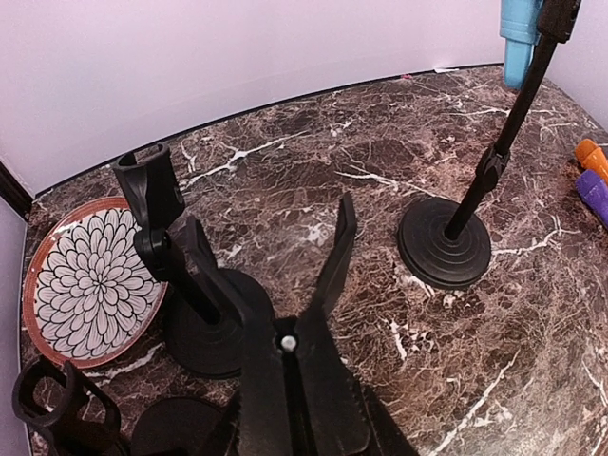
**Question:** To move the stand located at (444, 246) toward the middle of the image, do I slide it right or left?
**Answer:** left

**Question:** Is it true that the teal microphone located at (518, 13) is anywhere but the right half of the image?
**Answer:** no

